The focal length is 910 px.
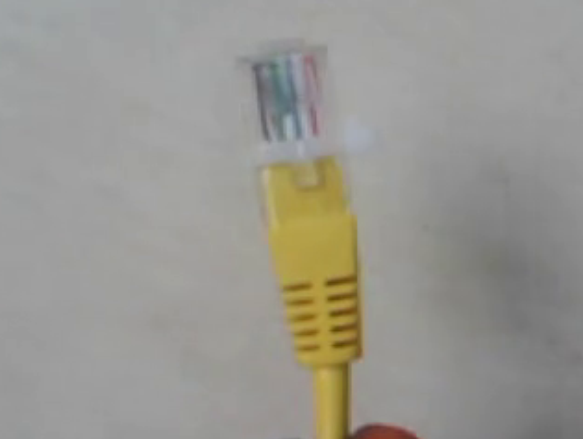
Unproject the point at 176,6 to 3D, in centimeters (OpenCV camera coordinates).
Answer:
(-1.8, -3.4, 15.0)

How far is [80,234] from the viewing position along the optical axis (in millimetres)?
156

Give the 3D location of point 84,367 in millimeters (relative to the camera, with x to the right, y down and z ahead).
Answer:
(-36, 26, 159)

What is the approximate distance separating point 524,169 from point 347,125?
1.22 inches

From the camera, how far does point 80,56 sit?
0.152 meters

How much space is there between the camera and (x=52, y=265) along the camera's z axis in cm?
15.7

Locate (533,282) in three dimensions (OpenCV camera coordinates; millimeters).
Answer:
(42, 11, 156)

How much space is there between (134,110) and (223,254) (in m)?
0.028

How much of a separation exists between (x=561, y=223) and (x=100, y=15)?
84mm

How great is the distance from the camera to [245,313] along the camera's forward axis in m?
0.158

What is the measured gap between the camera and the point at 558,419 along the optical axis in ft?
0.525

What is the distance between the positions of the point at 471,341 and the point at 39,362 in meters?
0.075

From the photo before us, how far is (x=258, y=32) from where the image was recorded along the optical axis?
151mm

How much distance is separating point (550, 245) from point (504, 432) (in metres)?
0.035

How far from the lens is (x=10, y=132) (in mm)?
153

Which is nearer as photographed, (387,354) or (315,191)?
(315,191)

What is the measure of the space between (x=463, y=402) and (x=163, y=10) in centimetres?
8.4

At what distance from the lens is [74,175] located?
0.506 ft

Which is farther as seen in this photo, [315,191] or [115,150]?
[115,150]

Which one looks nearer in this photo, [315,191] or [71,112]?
[315,191]

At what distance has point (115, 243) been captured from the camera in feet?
0.512
